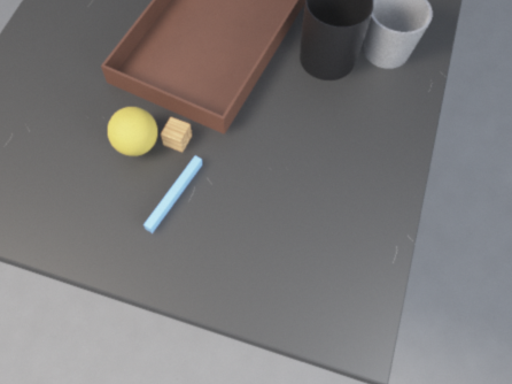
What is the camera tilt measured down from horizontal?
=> roughly 64 deg
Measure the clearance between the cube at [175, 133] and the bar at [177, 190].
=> roughly 0.9 inches
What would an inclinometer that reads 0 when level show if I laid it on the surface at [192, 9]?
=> roughly 0 deg
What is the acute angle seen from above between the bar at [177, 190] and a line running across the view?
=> roughly 59 deg
